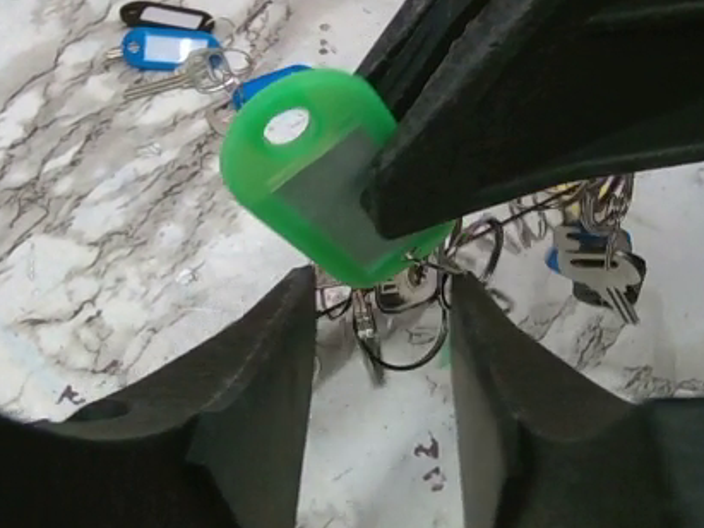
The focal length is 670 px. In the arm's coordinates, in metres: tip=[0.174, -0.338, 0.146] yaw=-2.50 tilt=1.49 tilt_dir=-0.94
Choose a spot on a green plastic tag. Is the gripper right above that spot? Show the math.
Green plastic tag: pixel (298, 179)
Spot straight below the gripper: (383, 285)
Offset right in the image ≈ -0.019 m
Offset up in the image ≈ -0.020 m, after correcting for the viewing angle (in raw pixels, the point is above the landing spot)
Image right, in the arm's axes = (cos(yaw), sin(yaw)) = (cos(-2.50), sin(-2.50)) = (-0.801, -0.598)
Image up, in the arm's axes = (-sin(yaw), cos(yaw)) = (0.598, -0.801)
Move = offset right × image right + offset up × image up = -0.019 × (-0.801, -0.598) + (-0.020) × (0.598, -0.801) = (0.003, 0.027) m
New position = tip + move = (0.174, -0.338) + (0.003, 0.027) = (0.177, -0.311) m
Distance to move = √(0.003² + 0.027²) = 0.027 m
Lined up (within 0.02 m)? 0.027 ≥ 0.02, so no
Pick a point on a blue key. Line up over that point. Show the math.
Blue key: pixel (158, 50)
Spot straight below the gripper: (383, 285)
Offset right in the image ≈ -0.104 m
Offset up in the image ≈ 0.185 m
Image right, in the arm's axes = (cos(yaw), sin(yaw)) = (cos(-2.50), sin(-2.50)) = (-0.801, -0.598)
Image up, in the arm's axes = (-sin(yaw), cos(yaw)) = (0.598, -0.801)
Move = offset right × image right + offset up × image up = -0.104 × (-0.801, -0.598) + 0.185 × (0.598, -0.801) = (0.194, -0.086) m
New position = tip + move = (0.174, -0.338) + (0.194, -0.086) = (0.368, -0.424) m
Distance to move = √(0.194² + (-0.086)²) = 0.212 m
Already lined up (within 0.02 m)? 0.212 ≥ 0.02, so no
